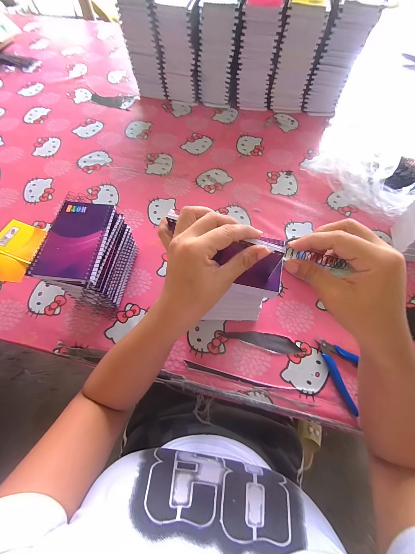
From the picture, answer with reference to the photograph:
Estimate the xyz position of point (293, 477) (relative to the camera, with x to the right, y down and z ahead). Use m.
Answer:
(0.158, 0.368, 0.412)

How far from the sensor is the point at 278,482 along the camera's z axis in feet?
0.722

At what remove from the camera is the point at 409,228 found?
0.442 m

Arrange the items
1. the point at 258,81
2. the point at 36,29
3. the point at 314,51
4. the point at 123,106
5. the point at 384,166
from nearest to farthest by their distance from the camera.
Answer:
the point at 384,166 < the point at 314,51 < the point at 258,81 < the point at 123,106 < the point at 36,29

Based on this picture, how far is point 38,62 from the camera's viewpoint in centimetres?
79.2

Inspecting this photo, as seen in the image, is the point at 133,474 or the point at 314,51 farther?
the point at 314,51

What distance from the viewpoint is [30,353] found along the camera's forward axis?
122.1 cm

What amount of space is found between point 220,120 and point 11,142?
594 millimetres

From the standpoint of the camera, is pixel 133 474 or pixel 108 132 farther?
pixel 108 132

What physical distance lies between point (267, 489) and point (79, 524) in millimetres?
159

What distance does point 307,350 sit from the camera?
0.394 meters

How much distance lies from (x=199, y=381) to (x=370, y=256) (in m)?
0.308

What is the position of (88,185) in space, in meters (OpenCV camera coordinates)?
(-0.293, -0.225, 0.554)

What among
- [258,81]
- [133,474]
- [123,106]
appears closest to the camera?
[133,474]

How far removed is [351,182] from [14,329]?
75.2 centimetres

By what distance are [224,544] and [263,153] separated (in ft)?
2.301

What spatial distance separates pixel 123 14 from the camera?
21.51 inches

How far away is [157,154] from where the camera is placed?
602 mm

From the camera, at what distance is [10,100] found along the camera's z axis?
0.699 m

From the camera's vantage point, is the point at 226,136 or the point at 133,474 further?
the point at 226,136

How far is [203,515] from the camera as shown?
0.184 m

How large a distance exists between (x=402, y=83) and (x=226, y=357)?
1.129 metres

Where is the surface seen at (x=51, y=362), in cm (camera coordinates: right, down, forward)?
(-87.4, 47.9, 125.5)
